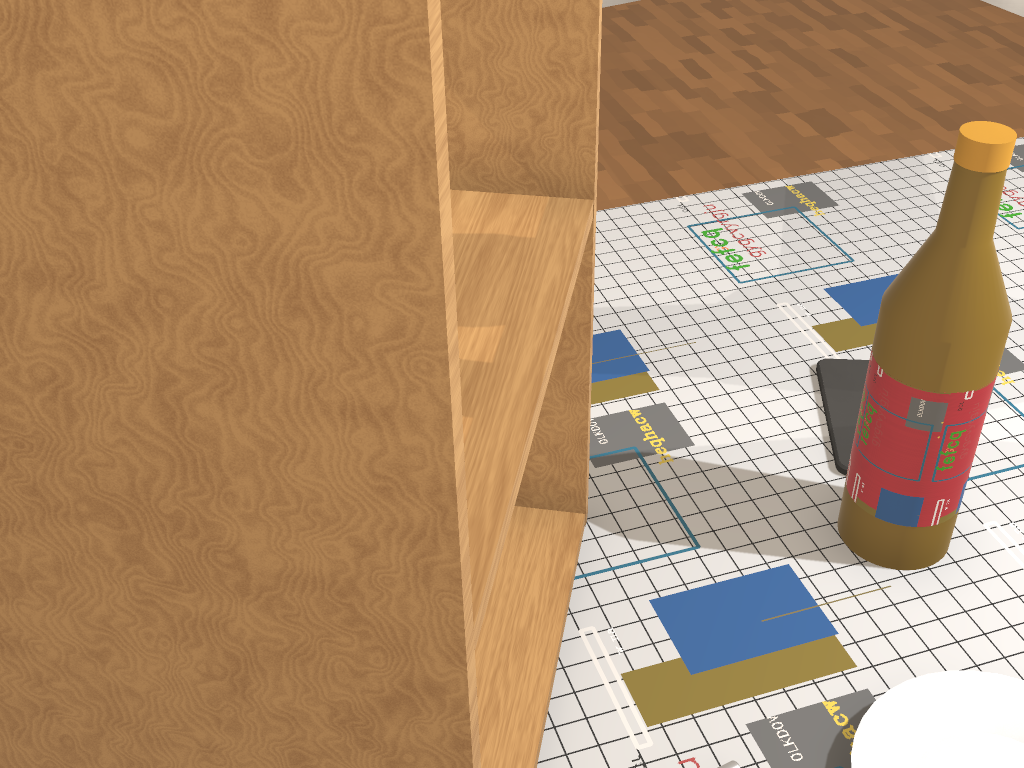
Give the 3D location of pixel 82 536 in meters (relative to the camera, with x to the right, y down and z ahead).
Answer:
(-0.150, 0.053, 0.414)

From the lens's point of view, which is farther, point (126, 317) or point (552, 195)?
point (552, 195)

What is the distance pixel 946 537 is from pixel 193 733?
530 mm

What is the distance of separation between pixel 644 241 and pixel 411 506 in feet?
2.706

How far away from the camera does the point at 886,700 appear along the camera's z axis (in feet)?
2.282

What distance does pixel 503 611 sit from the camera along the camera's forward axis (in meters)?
0.761

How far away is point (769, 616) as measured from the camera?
0.770m

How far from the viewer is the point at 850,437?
2.962 ft

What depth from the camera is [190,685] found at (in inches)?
17.88

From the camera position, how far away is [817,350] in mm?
1010

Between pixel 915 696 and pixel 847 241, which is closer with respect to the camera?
pixel 915 696

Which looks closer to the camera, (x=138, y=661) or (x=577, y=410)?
(x=138, y=661)

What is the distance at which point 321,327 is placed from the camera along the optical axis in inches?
13.39

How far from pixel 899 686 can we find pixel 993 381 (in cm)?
19.3

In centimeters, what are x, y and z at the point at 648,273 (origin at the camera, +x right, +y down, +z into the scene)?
(12.8, -10.4, 111.6)

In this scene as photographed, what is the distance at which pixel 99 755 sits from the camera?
495mm

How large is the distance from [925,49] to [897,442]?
11.408ft
